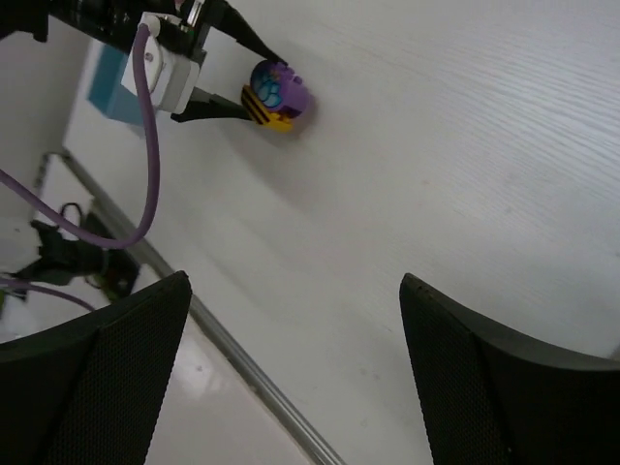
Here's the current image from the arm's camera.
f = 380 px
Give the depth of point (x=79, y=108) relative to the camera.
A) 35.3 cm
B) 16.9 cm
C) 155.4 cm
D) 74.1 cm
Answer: D) 74.1 cm
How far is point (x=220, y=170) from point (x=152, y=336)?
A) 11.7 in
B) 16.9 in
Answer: B) 16.9 in
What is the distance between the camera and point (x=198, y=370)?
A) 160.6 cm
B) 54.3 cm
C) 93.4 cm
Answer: B) 54.3 cm
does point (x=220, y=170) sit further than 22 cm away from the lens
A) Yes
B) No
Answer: A) Yes
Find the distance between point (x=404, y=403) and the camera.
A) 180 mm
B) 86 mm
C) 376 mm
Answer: C) 376 mm
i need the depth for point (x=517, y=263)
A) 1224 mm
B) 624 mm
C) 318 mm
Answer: C) 318 mm
